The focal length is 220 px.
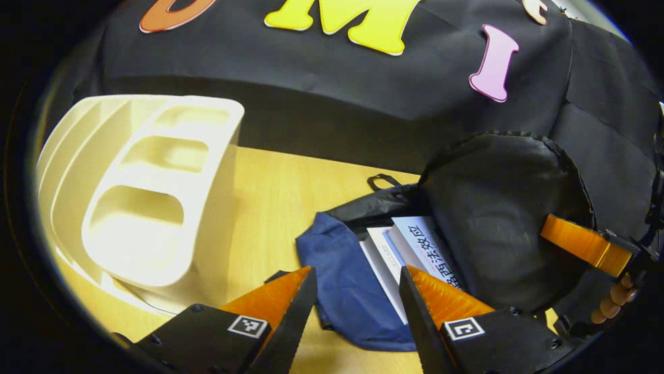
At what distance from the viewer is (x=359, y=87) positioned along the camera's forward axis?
48.6cm

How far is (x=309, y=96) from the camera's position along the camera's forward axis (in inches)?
18.84

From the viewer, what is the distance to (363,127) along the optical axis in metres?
0.558

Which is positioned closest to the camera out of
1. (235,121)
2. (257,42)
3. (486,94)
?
(235,121)

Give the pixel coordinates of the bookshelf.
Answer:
(144,208)

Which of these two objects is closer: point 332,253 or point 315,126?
point 332,253

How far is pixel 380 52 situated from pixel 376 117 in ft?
0.669

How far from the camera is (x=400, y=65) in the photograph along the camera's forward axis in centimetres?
46.1

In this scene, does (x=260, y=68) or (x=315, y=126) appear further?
(x=315, y=126)

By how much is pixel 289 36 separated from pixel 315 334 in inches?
24.70

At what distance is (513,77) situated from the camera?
417mm

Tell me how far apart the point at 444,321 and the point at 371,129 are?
56.3 cm

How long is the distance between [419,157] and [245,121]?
1.706ft

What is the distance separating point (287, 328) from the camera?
0.075 m

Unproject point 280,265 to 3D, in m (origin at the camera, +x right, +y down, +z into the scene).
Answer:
(-0.073, 0.119, 0.269)

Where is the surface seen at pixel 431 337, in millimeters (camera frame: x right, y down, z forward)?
(36, 69, 59)

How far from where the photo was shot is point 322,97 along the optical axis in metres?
0.486

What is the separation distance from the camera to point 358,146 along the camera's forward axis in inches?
23.46
